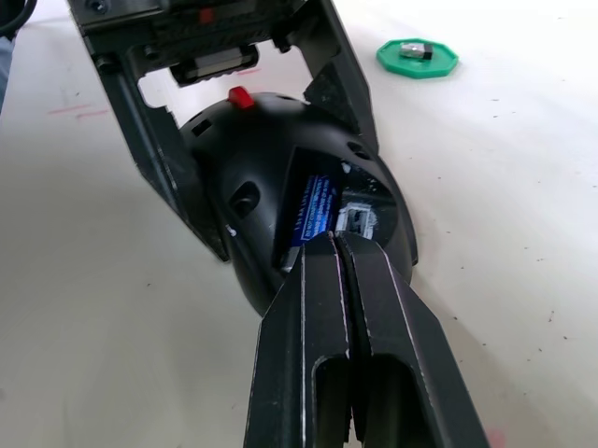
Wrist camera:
Query: Of the surface at [400, 49] and the surface at [203, 326], which has the smaller depth? Reply in plain English.
Result: Weighing the surface at [400, 49] against the surface at [203, 326] for camera distance, the nearer is the surface at [203, 326].
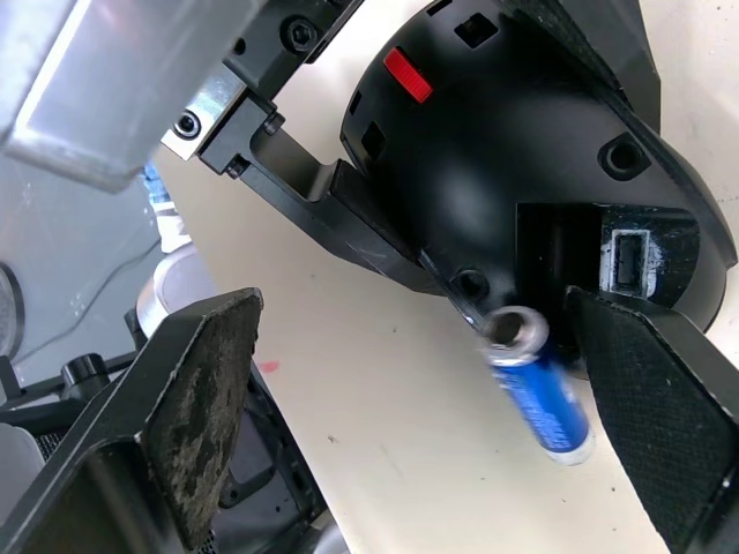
Query: Of the surface at [217, 414] and the battery at [544, 398], which has the smaller depth? Reply in plain English.
Result: Weighing the surface at [217, 414] against the battery at [544, 398] for camera distance, the nearer is the surface at [217, 414].
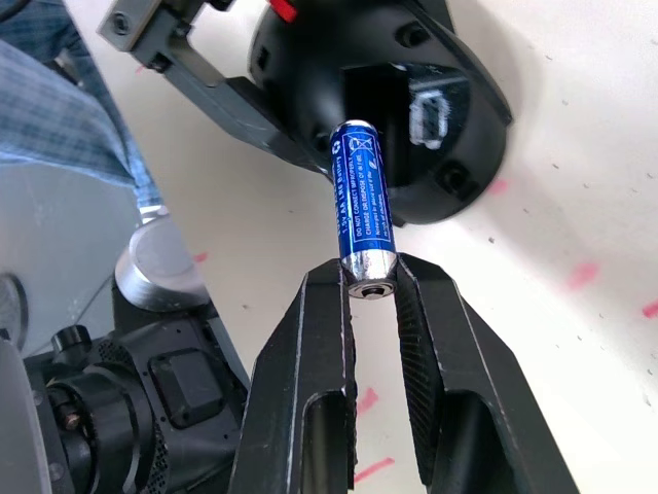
Query: Of the battery at [362, 197] and the surface at [193, 475], which has the smaller depth? Reply in plain English.
Result: Weighing the battery at [362, 197] against the surface at [193, 475] for camera distance, the nearer is the battery at [362, 197].
